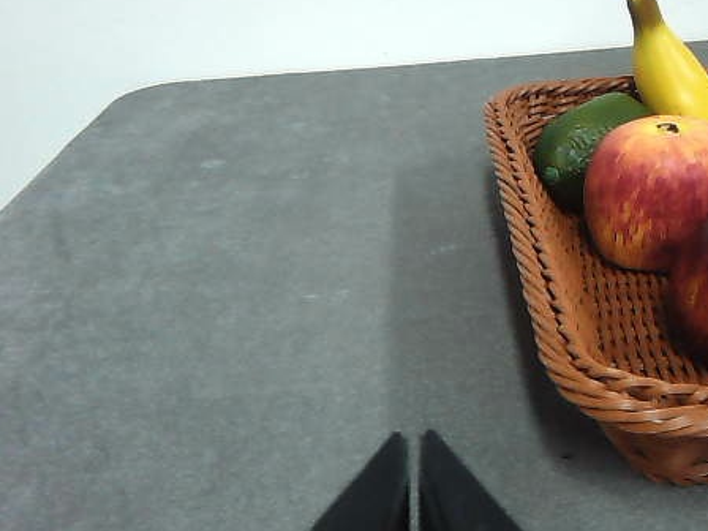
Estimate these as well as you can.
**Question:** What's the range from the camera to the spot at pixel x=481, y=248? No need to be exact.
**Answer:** That's 40 cm.

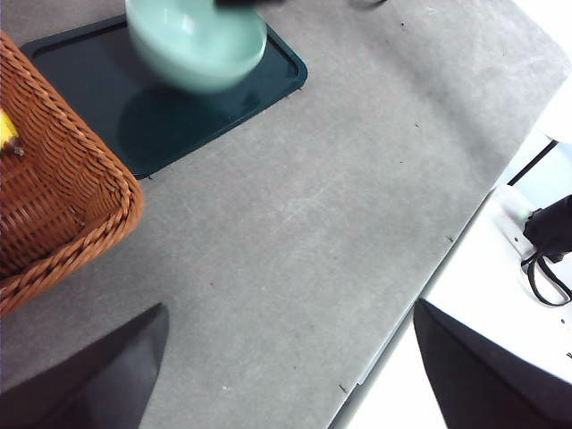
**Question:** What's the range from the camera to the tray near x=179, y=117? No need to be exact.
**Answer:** That's 40 cm.

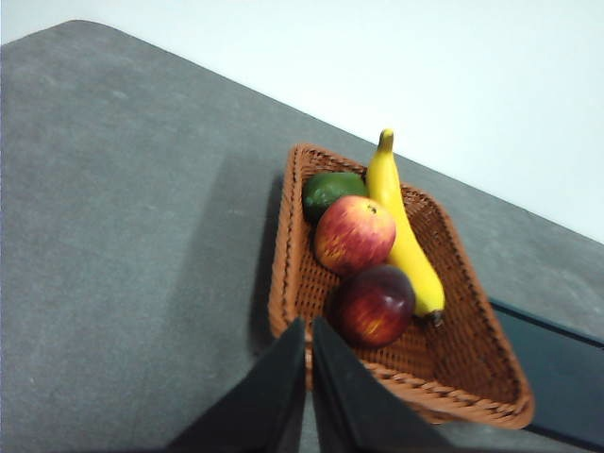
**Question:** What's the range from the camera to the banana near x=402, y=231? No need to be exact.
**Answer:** That's 43 cm.

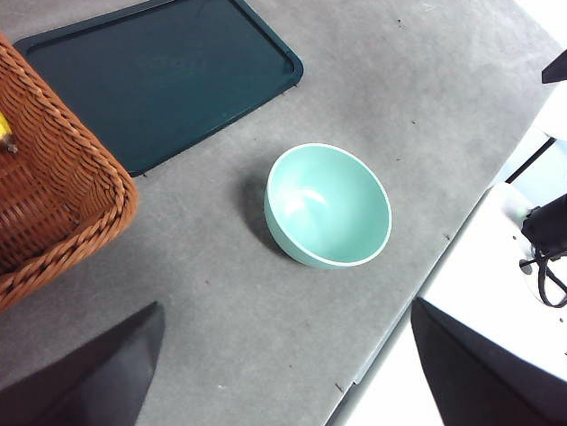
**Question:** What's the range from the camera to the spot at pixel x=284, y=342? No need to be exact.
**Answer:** That's 34 cm.

